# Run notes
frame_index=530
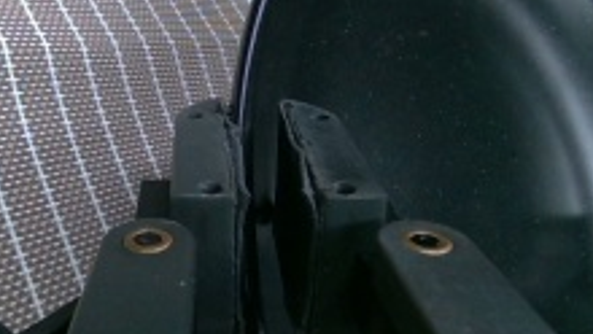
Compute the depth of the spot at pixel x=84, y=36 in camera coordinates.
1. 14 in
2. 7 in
2. 7 in
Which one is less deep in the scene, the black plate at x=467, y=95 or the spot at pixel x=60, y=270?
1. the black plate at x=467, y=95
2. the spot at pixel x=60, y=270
2. the spot at pixel x=60, y=270
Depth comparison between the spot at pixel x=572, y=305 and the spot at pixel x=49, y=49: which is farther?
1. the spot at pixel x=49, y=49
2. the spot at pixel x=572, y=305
2. the spot at pixel x=572, y=305
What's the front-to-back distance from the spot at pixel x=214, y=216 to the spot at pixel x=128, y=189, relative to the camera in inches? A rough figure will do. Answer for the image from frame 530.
3 in
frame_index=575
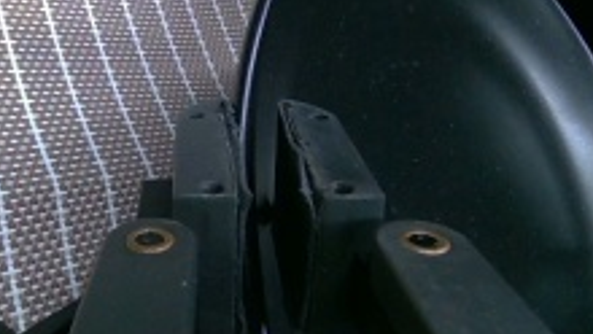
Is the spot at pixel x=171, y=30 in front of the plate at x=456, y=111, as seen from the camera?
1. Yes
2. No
1. Yes
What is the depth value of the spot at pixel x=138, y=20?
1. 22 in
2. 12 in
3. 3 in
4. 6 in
4. 6 in
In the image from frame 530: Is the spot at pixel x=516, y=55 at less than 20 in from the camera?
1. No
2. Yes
2. Yes
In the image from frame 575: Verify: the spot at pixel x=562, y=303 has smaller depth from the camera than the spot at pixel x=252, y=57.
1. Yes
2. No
2. No
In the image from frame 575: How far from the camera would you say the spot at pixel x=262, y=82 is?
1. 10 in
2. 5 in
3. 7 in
2. 5 in
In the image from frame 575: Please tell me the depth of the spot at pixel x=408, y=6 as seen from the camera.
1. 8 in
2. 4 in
1. 8 in
